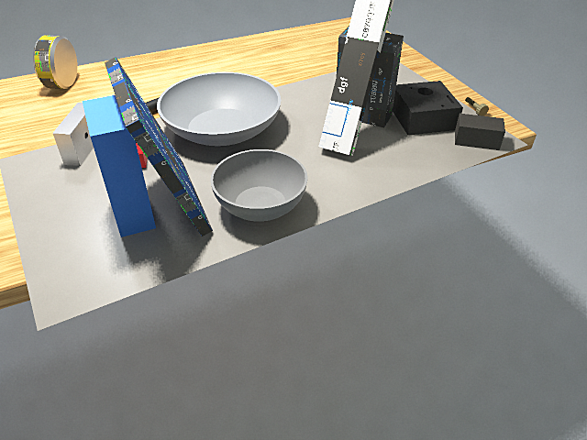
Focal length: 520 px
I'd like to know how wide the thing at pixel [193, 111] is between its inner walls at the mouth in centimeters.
17.3 centimeters
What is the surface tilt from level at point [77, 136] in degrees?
90°
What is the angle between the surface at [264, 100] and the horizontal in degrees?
50°
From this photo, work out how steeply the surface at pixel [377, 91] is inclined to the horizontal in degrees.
90°
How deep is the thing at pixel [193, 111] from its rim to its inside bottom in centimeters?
4.3 centimeters
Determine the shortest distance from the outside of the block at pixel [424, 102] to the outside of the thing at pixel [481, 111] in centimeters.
4.2 centimeters
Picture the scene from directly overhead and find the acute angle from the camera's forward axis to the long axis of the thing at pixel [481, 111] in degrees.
25°
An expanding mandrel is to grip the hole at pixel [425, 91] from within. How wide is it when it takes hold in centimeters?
2.4 centimeters
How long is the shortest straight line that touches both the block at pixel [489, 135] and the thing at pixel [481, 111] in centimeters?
5.0 centimeters
